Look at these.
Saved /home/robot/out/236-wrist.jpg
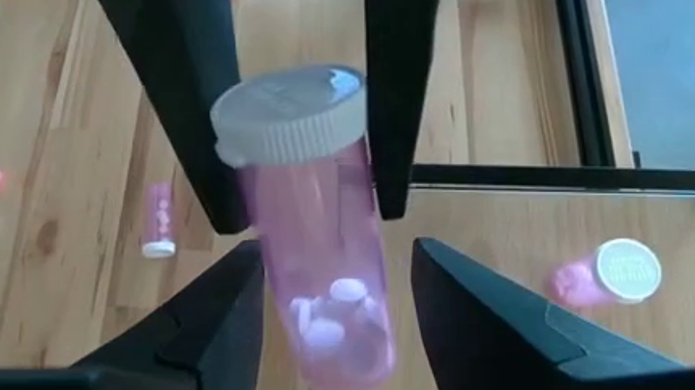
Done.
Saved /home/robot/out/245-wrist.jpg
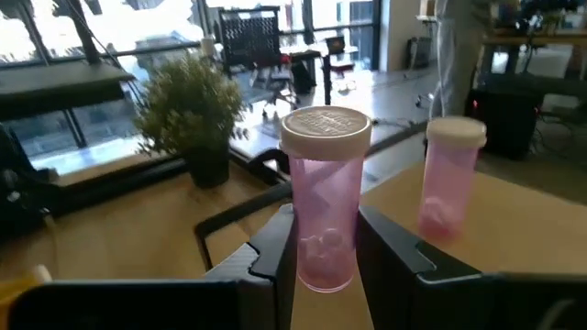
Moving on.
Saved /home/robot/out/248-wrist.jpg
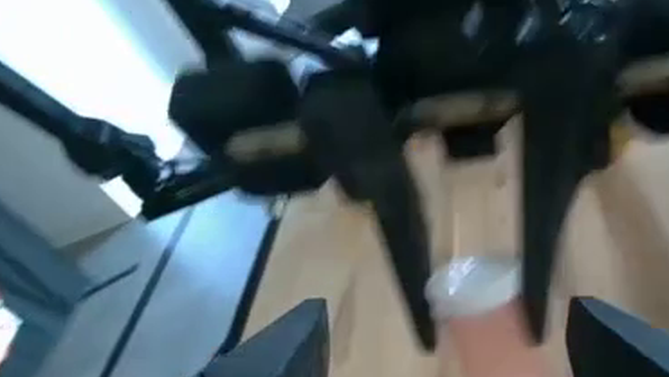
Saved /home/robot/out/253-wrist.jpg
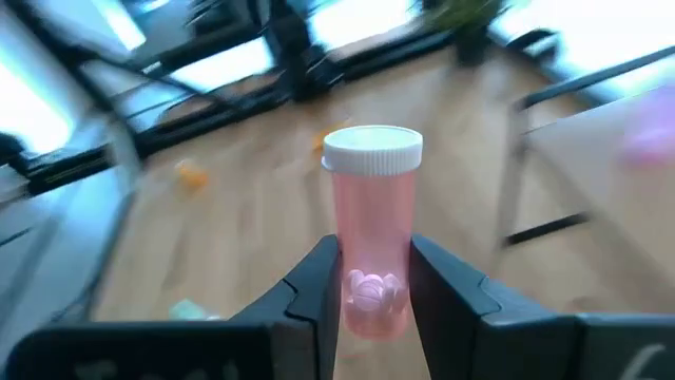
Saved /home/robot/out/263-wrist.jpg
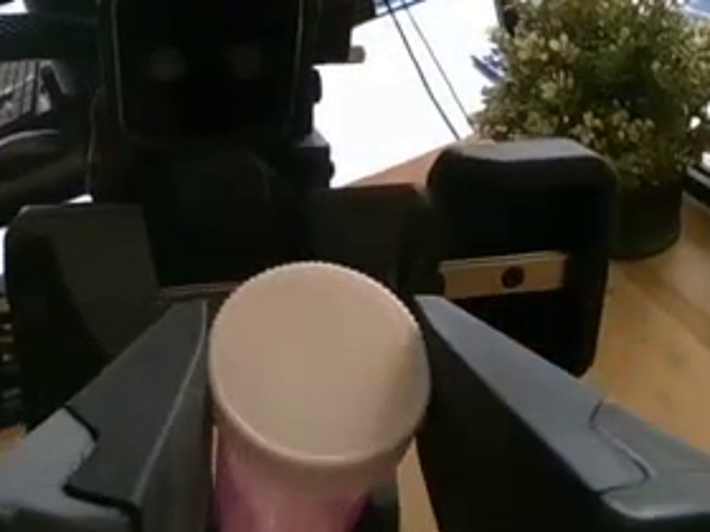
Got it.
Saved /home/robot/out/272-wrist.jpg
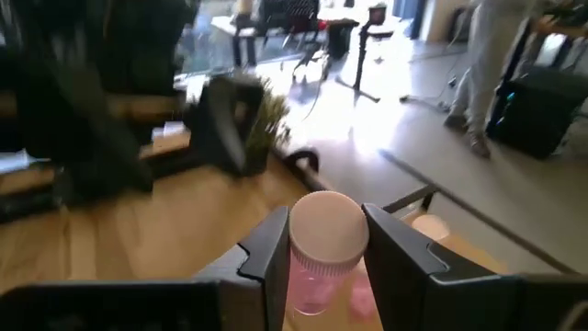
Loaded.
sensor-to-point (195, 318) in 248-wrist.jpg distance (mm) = 2209
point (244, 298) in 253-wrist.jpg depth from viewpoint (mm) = 409
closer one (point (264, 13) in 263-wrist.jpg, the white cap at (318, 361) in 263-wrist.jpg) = white cap at (318, 361) in 263-wrist.jpg
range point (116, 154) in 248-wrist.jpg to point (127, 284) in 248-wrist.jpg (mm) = 1973
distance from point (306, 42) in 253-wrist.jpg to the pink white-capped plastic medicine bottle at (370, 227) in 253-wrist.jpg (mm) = 610
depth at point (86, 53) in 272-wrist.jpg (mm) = 156
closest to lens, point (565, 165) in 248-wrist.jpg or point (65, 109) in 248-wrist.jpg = point (565, 165) in 248-wrist.jpg
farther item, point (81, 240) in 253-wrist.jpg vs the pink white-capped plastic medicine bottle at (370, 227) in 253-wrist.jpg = point (81, 240) in 253-wrist.jpg
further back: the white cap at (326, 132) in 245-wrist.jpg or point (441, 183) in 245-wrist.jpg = point (441, 183) in 245-wrist.jpg
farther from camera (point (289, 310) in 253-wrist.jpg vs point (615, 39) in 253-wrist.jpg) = point (615, 39) in 253-wrist.jpg
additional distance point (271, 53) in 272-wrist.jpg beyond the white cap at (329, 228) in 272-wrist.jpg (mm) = 3568
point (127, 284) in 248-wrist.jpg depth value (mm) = 2674
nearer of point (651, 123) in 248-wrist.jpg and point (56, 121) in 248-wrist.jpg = point (651, 123) in 248-wrist.jpg
